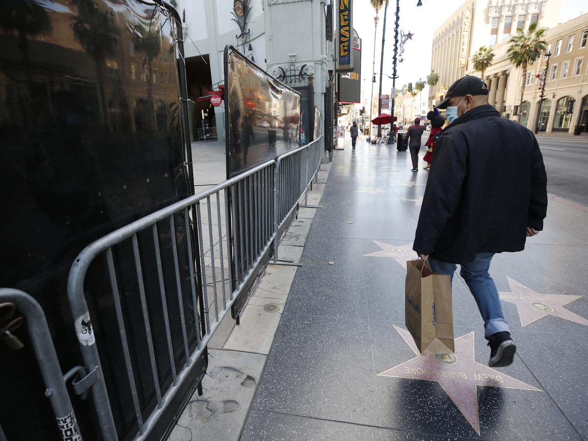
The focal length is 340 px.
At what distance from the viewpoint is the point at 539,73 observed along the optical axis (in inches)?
2023

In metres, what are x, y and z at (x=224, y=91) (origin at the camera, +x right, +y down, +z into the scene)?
(-0.55, -1.02, 2.69)

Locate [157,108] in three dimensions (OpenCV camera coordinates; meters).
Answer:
(-0.74, -0.60, 1.82)

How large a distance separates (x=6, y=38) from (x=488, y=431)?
9.95 ft

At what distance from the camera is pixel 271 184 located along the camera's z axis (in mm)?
4197

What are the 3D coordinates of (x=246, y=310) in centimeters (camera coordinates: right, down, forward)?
(-49, 92, 350)

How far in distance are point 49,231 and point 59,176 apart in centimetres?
21

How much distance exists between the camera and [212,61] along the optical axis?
23.9 m

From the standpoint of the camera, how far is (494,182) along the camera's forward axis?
2.49 metres

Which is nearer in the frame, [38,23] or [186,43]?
[38,23]

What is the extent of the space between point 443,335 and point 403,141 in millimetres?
20737

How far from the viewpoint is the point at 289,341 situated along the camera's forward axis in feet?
9.86

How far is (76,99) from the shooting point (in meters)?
1.31

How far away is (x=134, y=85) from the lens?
1620 mm

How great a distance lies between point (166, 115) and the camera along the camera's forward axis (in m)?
1.92

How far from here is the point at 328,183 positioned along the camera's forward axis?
35.3 ft

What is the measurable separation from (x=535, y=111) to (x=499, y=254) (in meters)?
60.5

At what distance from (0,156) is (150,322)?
112 cm

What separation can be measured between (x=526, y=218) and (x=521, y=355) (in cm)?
113

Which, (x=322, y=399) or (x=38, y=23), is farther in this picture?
(x=322, y=399)

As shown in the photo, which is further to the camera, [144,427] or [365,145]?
[365,145]

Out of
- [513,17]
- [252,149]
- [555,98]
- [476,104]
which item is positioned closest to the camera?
[476,104]

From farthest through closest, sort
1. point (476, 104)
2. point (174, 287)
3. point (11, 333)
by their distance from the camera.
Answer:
point (476, 104) > point (174, 287) > point (11, 333)
